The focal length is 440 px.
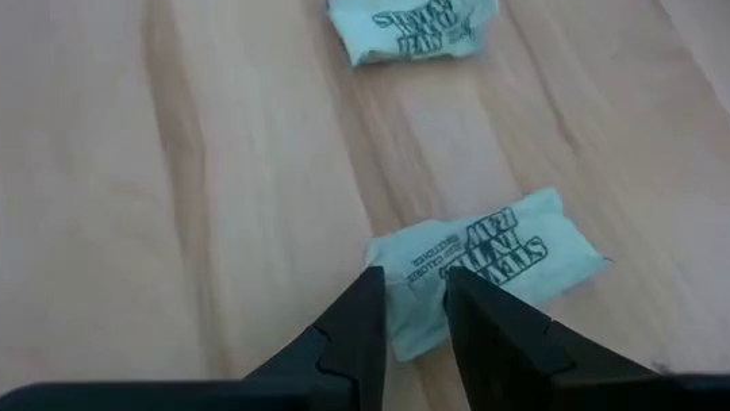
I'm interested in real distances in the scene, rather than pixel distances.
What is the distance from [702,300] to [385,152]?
10.1cm

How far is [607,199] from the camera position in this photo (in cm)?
12.9

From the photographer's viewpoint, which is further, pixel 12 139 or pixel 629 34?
pixel 629 34

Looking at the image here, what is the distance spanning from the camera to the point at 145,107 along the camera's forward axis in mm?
112

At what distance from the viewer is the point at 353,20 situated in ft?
0.427

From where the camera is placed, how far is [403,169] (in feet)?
0.393

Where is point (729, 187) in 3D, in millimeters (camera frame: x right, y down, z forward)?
(120, -6, 140)

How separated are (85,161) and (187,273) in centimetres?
3.7

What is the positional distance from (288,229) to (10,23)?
9.0cm

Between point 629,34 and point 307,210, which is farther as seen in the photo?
point 629,34

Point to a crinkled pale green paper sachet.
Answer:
(485,267)

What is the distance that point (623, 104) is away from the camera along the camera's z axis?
0.143 metres

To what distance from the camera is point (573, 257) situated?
11.5 centimetres

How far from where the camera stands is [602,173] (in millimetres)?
132

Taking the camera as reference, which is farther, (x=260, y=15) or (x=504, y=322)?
(x=260, y=15)

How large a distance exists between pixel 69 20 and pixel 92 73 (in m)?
0.018

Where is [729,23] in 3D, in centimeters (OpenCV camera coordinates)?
(14.3, -7.2, 16.8)

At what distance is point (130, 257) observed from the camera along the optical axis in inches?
3.93
